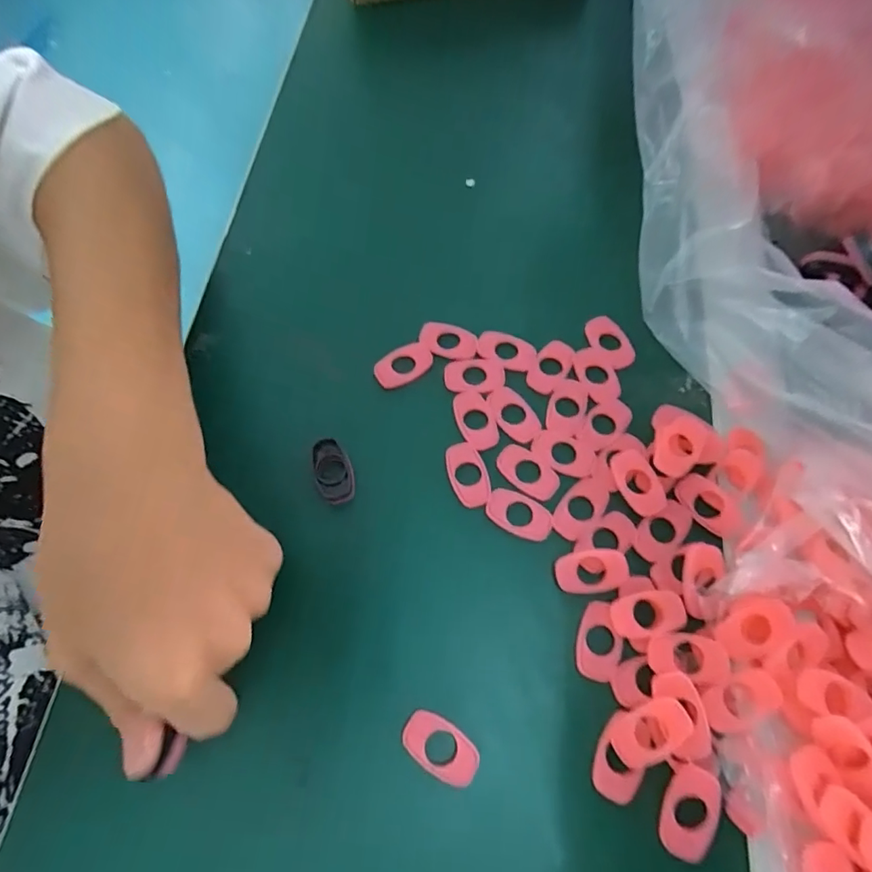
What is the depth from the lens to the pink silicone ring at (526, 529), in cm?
24.7
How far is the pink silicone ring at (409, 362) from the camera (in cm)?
27.8
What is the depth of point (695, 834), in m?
0.196
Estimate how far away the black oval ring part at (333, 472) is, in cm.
25.5
